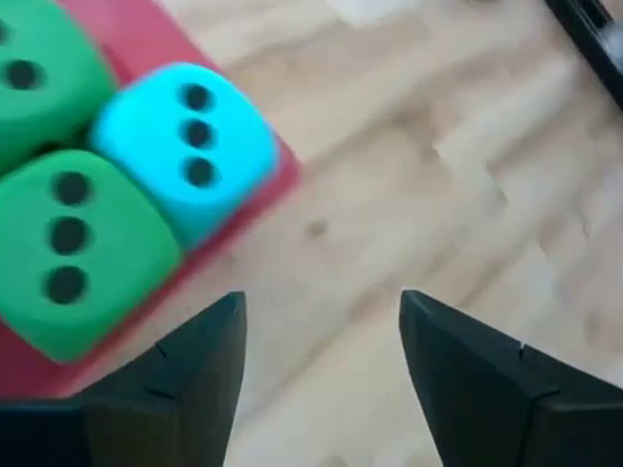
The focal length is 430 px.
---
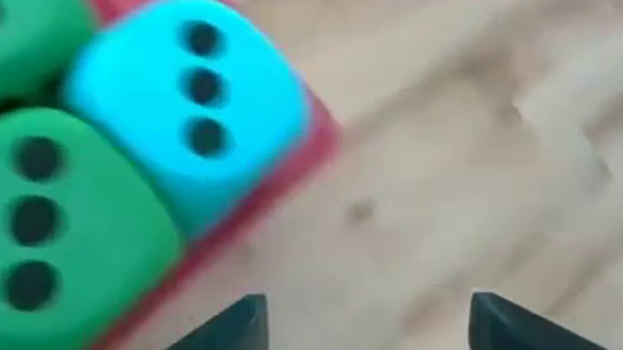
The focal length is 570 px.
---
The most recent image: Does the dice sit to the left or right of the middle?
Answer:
left
